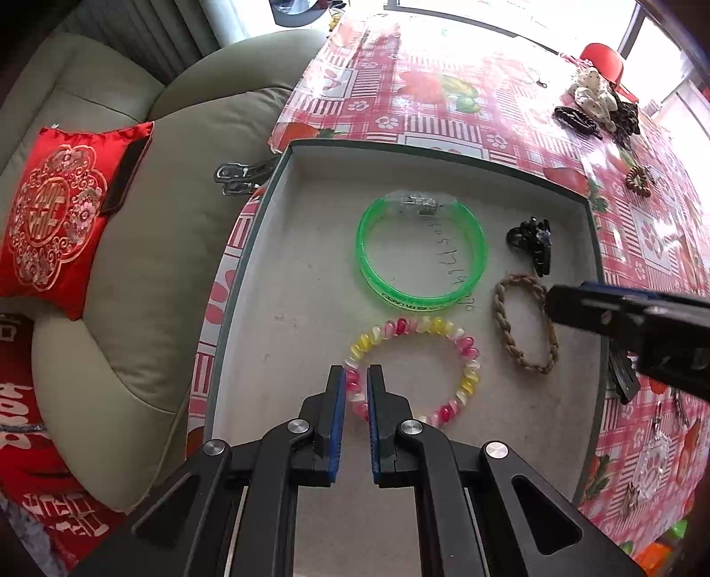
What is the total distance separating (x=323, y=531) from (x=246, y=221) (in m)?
0.213

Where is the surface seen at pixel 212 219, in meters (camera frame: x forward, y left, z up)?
(0.311, 0.189, 0.110)

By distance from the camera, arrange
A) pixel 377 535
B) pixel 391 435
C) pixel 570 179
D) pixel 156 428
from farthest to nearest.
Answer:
1. pixel 156 428
2. pixel 570 179
3. pixel 377 535
4. pixel 391 435

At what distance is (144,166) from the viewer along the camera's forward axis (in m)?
0.327

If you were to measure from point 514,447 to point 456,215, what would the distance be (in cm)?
14.8

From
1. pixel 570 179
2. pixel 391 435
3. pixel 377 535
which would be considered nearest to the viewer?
pixel 391 435

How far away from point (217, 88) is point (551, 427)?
682 millimetres

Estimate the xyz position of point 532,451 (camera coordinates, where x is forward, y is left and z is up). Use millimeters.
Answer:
(125, -107, -91)

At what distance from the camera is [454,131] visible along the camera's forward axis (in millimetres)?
190

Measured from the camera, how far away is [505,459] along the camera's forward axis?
0.198 ft

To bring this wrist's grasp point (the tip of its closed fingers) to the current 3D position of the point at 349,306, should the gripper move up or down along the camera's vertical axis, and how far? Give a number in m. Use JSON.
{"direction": "up", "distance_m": 0.033}

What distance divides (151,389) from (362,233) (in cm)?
32.8

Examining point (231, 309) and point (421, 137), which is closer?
point (231, 309)

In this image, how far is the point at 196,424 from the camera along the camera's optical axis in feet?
0.438

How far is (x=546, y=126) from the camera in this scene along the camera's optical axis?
0.628ft

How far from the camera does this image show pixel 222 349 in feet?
0.408

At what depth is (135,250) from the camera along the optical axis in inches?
11.53

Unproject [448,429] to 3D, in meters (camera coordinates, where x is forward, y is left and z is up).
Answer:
(0.133, -0.050, -0.069)

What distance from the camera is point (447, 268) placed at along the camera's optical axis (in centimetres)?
15.5

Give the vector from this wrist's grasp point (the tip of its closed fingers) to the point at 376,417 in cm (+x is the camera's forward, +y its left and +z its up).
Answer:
(-4.4, -0.7, -0.4)

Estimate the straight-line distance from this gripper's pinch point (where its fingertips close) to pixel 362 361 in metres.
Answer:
0.014

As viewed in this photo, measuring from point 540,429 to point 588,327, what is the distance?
78 millimetres

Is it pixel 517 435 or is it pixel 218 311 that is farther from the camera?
pixel 218 311

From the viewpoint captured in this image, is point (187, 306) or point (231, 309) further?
point (187, 306)

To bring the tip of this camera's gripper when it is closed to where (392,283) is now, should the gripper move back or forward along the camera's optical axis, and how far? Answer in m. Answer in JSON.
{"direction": "forward", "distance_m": 0.024}

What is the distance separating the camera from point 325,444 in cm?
7.4

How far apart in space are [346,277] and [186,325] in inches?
10.31
